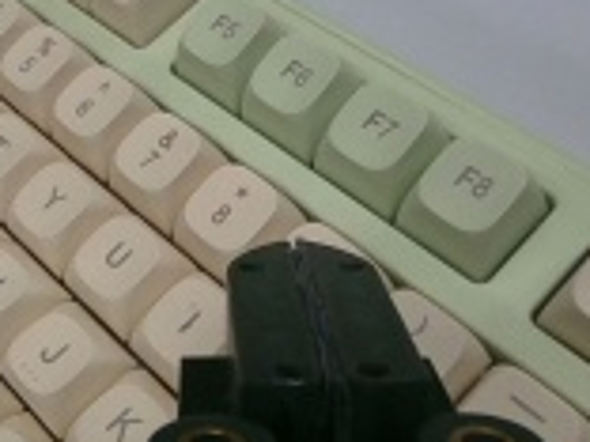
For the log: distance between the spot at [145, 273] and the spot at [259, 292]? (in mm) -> about 49 mm
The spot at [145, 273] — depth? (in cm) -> about 13.7 cm
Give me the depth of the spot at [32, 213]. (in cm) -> about 14.8 cm
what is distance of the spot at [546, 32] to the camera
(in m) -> about 0.200 m
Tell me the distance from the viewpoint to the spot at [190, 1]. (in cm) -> about 17.4 cm
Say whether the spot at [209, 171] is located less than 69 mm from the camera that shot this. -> no
